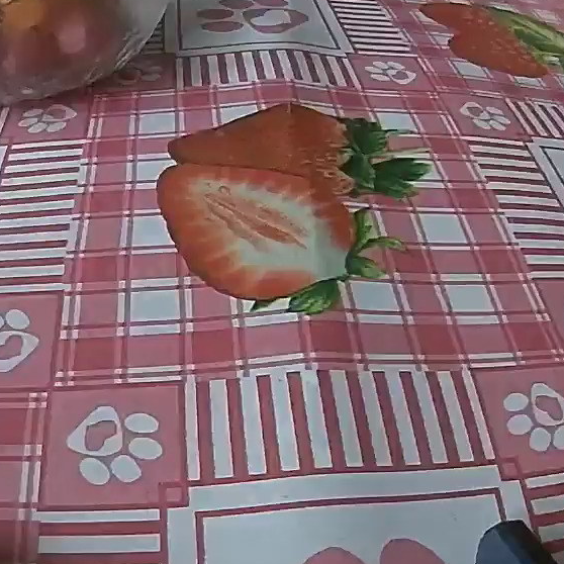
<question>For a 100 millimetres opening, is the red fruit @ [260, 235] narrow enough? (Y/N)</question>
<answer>Y</answer>
